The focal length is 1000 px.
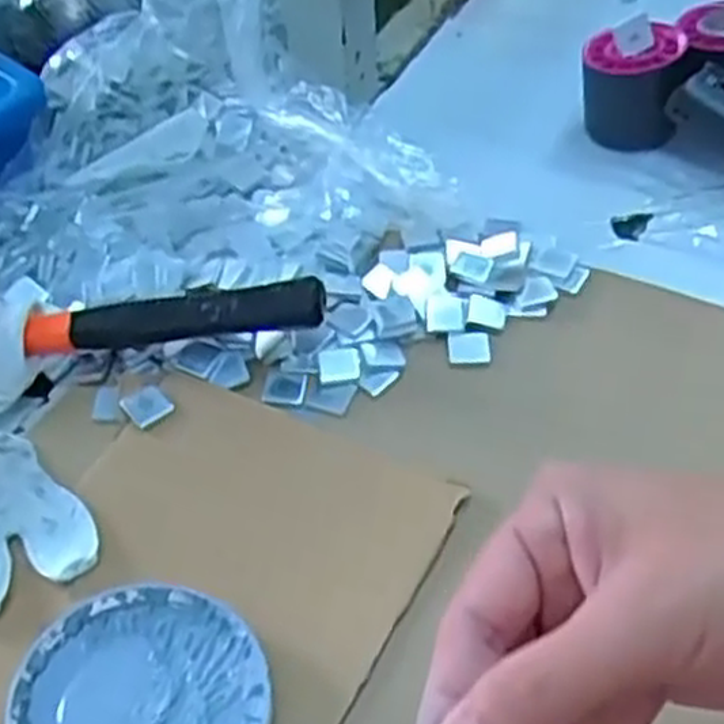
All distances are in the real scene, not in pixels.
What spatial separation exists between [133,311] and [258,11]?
0.235 m

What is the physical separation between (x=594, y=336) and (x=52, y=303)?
0.287m

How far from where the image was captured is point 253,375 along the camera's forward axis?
1.658ft

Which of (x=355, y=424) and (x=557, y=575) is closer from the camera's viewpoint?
(x=557, y=575)

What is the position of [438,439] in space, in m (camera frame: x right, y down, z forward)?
(0.036, 0.037, 0.482)

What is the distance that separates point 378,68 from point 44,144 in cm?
22.8

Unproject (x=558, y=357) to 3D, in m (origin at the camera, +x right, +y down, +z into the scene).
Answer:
(0.100, -0.001, 0.520)

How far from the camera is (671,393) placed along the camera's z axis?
508 mm

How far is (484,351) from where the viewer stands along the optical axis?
511 mm

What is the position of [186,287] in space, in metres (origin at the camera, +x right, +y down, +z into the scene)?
(-0.096, -0.041, 0.546)

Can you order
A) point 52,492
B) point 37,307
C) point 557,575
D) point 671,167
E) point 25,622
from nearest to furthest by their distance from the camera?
point 557,575 < point 25,622 < point 52,492 < point 37,307 < point 671,167

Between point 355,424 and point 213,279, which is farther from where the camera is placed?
point 213,279

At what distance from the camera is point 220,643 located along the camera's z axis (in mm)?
394

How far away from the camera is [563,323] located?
1.737 ft

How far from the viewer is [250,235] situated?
1.840 ft

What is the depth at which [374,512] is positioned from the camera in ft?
1.451

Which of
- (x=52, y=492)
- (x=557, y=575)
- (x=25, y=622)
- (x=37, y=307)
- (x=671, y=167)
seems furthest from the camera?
(x=671, y=167)

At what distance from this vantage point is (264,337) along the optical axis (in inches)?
20.11

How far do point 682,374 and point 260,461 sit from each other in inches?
8.53

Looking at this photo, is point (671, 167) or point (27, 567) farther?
point (671, 167)

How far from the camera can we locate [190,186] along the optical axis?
608 millimetres

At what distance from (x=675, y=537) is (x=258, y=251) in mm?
344

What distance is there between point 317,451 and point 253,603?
0.292ft
